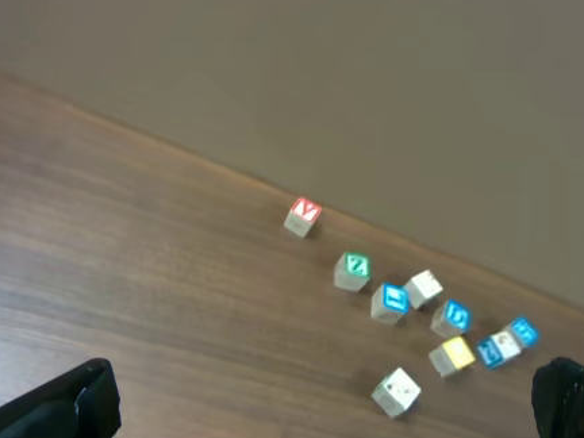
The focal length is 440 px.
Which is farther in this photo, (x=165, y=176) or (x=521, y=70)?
(x=165, y=176)

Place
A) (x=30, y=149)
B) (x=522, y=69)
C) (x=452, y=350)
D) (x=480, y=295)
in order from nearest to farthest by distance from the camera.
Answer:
1. (x=522, y=69)
2. (x=452, y=350)
3. (x=30, y=149)
4. (x=480, y=295)

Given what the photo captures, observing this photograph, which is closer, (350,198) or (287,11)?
(287,11)

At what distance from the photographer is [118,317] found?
16.17 inches

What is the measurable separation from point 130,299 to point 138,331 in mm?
34

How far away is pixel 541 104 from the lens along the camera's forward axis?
41.1 cm

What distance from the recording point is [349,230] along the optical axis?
56.5 centimetres

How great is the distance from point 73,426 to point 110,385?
0.014m

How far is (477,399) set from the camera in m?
0.460

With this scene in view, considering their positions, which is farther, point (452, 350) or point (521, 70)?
point (452, 350)

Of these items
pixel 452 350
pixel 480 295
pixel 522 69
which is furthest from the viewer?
pixel 480 295

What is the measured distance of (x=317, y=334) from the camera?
0.456 m

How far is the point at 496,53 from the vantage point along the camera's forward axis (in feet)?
1.277

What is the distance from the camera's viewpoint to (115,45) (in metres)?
0.490

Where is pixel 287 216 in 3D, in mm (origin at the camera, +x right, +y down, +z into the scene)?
(-5, -2, 548)

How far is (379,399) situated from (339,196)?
252mm

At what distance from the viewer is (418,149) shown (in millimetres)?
485

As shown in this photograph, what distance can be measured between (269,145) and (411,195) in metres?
0.184

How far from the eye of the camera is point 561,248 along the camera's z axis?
1.750 ft

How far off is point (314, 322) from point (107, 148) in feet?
1.030

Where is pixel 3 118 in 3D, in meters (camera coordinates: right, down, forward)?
(-0.319, -0.112, 0.518)

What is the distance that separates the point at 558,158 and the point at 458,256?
19.2 cm

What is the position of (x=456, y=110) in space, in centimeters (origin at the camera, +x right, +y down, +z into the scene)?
(17.0, -11.2, 44.0)
